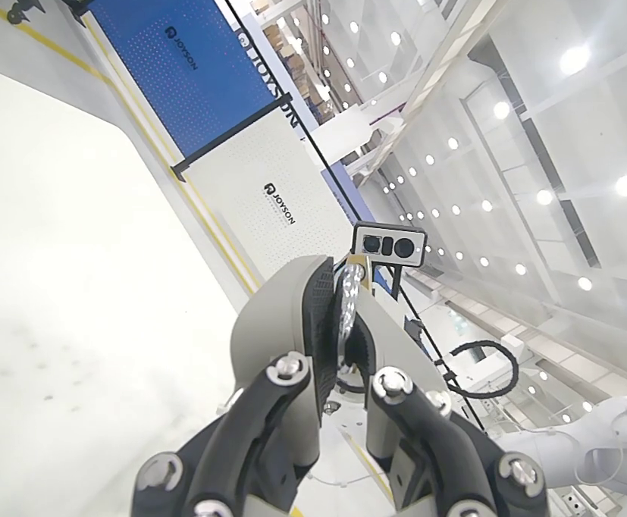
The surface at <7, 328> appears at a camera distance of 10.5 inches.
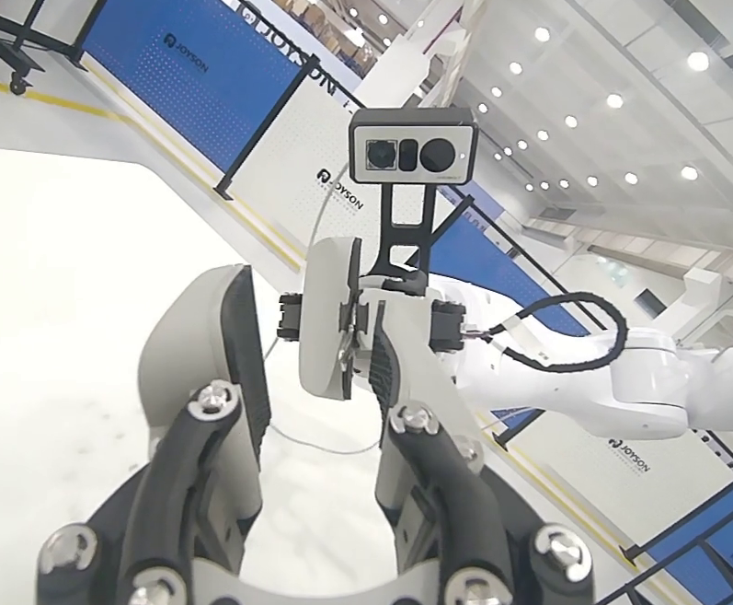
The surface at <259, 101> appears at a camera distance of 115.2 inches.
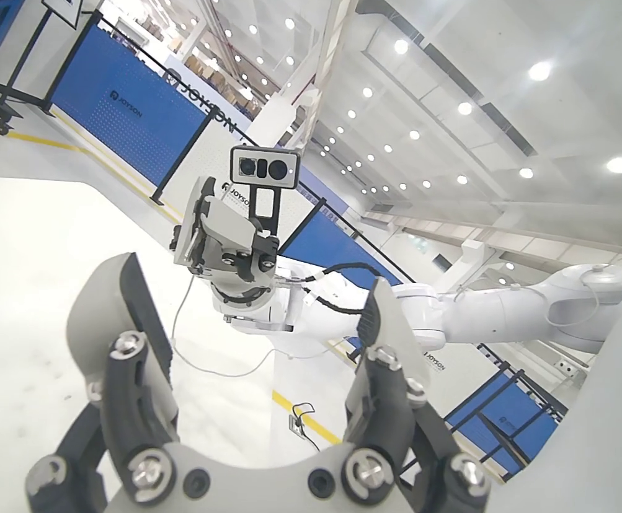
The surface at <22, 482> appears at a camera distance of 6.4 inches.
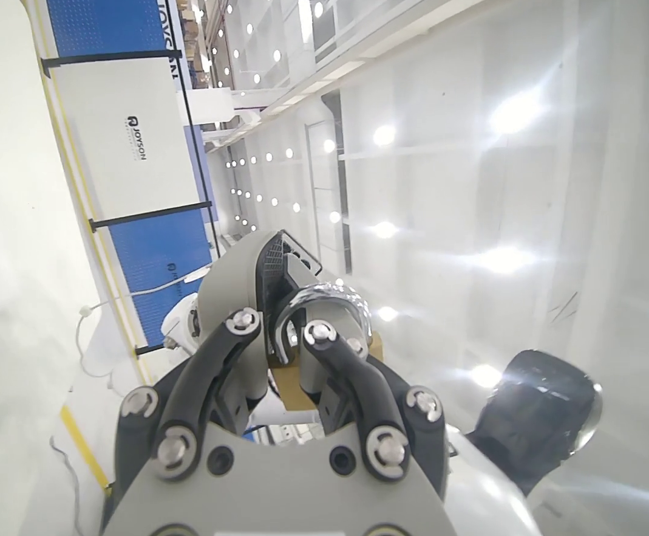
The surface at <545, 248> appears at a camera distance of 116.1 inches.
